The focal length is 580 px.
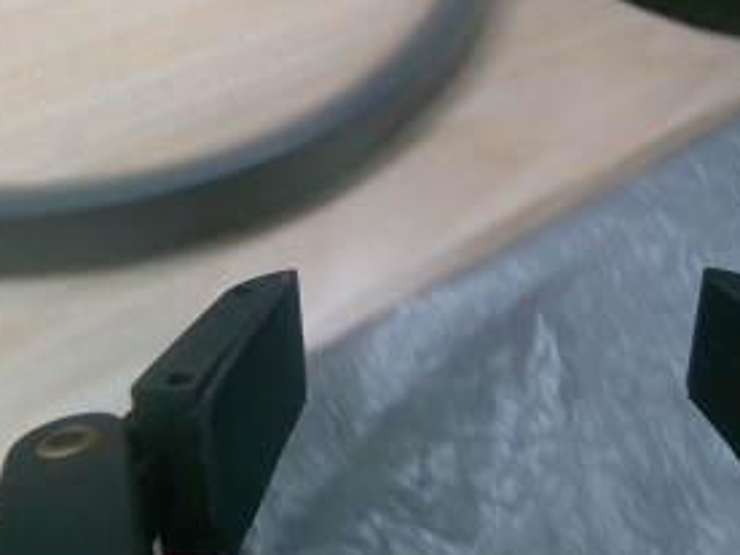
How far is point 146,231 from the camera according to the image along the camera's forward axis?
0.142 meters

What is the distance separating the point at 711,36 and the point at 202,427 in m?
0.197

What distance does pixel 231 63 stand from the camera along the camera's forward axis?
0.168m

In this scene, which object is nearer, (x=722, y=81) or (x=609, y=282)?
(x=609, y=282)

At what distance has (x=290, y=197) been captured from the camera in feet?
0.493

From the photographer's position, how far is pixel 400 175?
0.508ft

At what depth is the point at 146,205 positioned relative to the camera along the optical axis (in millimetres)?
137

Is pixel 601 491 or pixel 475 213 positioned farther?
pixel 475 213

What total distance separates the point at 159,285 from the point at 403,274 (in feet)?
0.187

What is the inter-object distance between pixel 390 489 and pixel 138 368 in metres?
0.061

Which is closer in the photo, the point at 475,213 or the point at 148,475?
the point at 148,475

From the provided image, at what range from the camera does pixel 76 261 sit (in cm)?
14.4

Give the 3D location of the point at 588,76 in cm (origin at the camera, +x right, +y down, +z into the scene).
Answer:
(6.6, -6.1, 16.9)

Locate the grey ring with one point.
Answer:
(207,178)

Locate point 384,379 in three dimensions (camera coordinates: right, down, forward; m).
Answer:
(0.004, 0.023, 0.134)

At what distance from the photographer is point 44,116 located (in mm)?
159

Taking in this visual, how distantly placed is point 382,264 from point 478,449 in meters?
0.050

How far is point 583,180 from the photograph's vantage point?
0.156m
